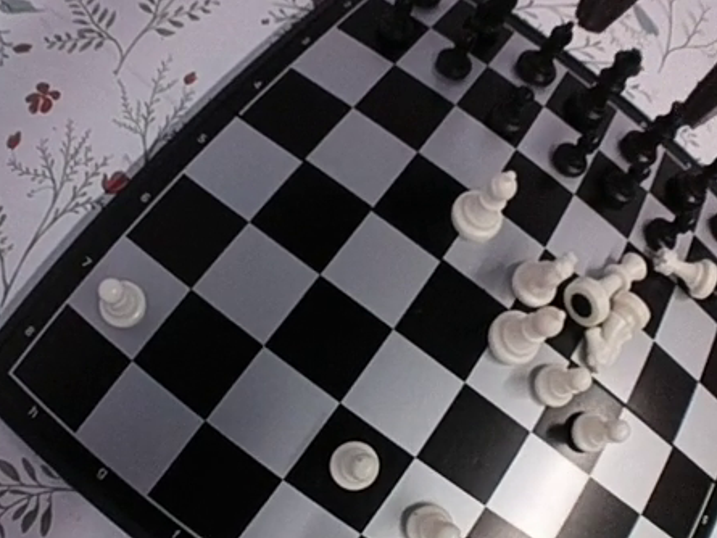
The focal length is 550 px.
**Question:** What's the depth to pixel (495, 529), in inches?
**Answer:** It's 6.8 in away.

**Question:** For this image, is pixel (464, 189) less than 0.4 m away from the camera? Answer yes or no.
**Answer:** Yes

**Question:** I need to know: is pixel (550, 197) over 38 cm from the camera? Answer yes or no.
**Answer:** No

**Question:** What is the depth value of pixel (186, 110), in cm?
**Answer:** Roughly 21.9 cm.

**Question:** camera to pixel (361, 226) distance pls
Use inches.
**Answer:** Pixel (361, 226) sits about 7.8 in away.

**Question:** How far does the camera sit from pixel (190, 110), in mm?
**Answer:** 219 mm, roughly.

